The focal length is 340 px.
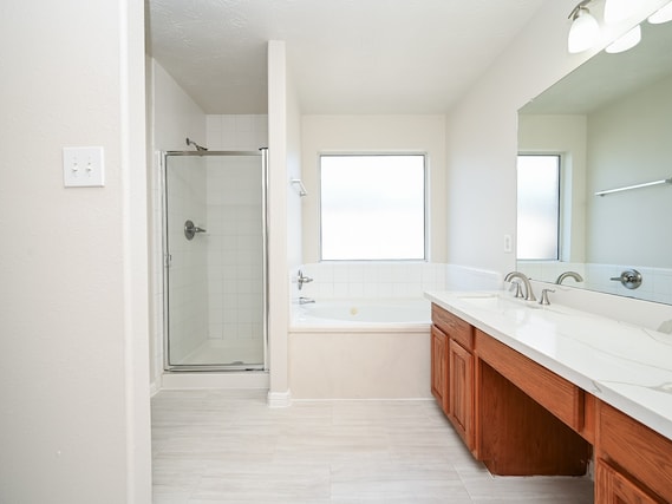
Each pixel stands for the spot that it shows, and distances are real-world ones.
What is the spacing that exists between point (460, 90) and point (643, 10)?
171cm

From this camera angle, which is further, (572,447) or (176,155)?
(176,155)

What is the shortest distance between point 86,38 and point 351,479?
6.56 ft

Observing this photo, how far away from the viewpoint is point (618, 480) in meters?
0.74

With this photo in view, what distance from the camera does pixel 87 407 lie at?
1106 millimetres

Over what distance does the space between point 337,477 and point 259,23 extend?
8.33ft

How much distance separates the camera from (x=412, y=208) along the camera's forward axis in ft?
12.0

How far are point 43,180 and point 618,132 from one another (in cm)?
218

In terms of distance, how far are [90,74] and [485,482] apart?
224cm

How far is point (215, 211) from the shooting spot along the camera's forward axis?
312 cm

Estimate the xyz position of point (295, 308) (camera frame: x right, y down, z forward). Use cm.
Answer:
(-33, 47, 278)

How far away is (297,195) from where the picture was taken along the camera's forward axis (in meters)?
3.00

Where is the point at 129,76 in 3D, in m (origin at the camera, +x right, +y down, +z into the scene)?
(-0.69, -0.59, 1.12)

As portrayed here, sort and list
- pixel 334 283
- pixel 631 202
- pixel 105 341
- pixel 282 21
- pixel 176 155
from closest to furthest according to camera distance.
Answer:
pixel 105 341 < pixel 631 202 < pixel 282 21 < pixel 176 155 < pixel 334 283

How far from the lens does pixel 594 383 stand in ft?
2.57

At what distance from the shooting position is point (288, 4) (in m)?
1.89

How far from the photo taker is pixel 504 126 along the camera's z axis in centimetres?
227

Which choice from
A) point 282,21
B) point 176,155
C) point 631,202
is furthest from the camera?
point 176,155

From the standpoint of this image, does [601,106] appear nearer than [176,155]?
Yes

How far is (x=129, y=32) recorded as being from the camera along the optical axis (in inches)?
44.1

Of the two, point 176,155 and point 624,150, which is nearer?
point 624,150

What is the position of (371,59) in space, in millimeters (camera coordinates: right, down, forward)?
(254, -1385, 2425)

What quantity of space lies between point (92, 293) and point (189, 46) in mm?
1953
